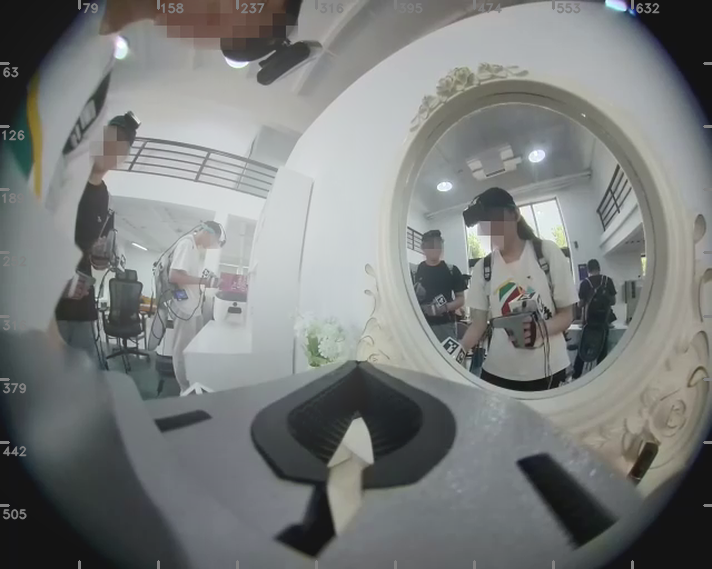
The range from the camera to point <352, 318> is 48.3 cm.
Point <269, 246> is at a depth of 89.2 cm.
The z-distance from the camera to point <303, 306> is 86.8 cm.
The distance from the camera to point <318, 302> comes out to 70.1 cm.
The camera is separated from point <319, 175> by 97.8 cm.
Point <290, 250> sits 96.5 cm from the camera.
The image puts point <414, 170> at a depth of 36.5 cm.
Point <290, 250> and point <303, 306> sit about 35.0 cm from each other.
